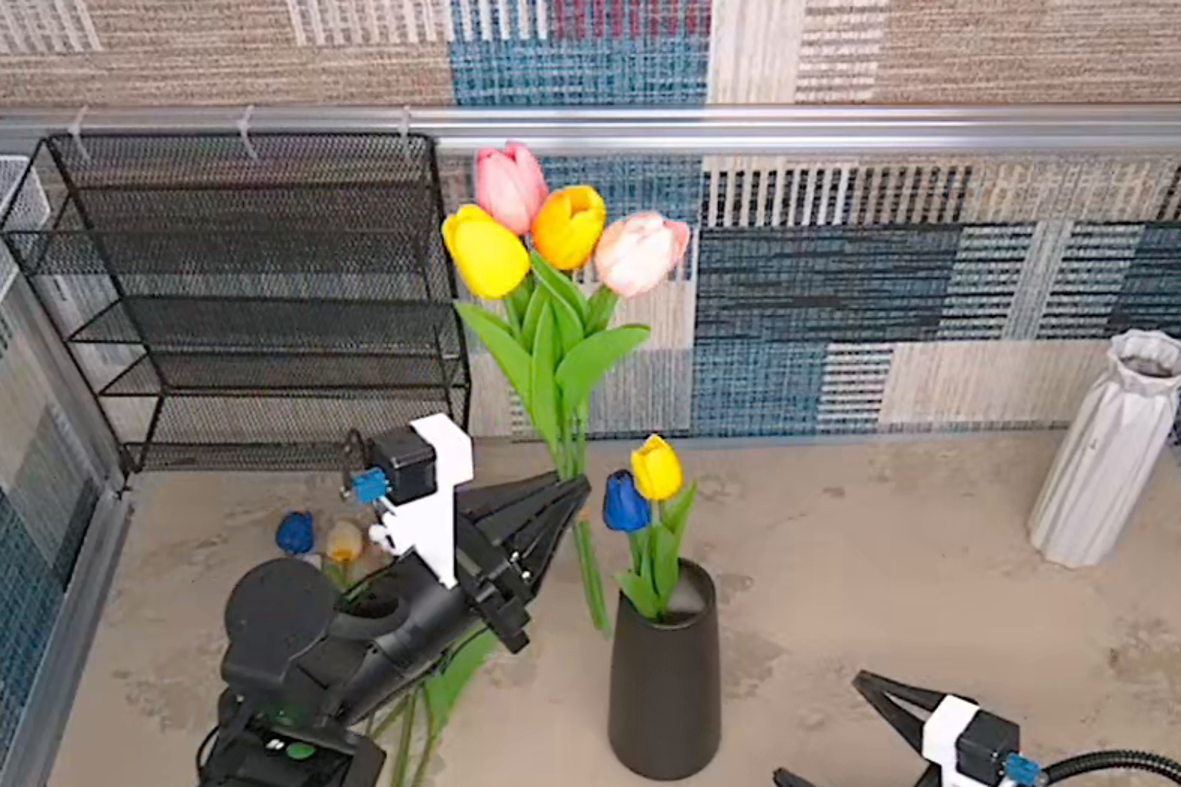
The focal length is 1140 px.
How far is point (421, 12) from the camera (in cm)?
90.8
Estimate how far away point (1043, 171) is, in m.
1.05
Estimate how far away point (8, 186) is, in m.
0.90
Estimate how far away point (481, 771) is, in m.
0.99
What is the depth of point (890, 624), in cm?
108.2
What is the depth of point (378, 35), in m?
0.92
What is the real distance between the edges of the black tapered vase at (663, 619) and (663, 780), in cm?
17.0
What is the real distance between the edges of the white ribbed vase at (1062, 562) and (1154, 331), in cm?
23.6
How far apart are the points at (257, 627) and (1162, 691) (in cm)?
83.6
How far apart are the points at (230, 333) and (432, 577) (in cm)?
62.3
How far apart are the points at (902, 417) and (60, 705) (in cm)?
91.5
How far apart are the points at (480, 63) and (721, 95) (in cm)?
20.6
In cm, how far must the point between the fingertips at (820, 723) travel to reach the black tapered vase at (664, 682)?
18.2
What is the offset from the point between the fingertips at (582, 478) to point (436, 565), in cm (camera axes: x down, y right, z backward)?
5.2, -7.9, 5.8
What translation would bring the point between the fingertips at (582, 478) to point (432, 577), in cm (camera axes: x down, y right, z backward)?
5.9, -8.4, 4.5
